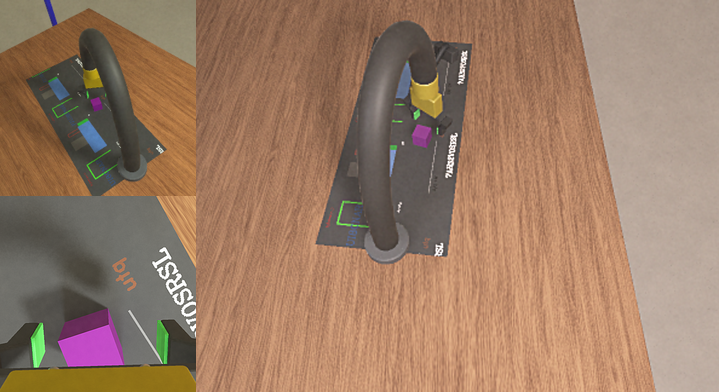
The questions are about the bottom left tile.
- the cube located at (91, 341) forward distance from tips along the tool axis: 12 mm
